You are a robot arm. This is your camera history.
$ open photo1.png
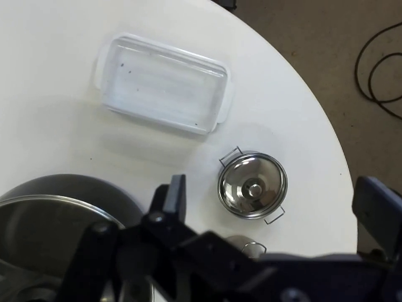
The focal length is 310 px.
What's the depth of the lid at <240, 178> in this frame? Approx. 437 mm
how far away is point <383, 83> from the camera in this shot Approx. 1145 mm
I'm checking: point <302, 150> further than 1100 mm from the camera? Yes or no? No
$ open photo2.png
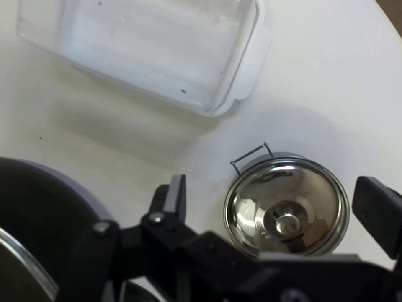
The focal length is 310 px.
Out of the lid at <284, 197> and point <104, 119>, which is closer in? The lid at <284, 197>
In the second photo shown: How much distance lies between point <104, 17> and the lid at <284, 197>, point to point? Approx. 213 mm
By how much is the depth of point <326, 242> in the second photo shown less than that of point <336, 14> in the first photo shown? 833 mm
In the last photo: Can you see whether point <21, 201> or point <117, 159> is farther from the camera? Point <117, 159>
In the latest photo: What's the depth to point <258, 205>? Approx. 255 mm
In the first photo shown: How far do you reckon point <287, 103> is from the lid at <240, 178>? Approx. 128 mm
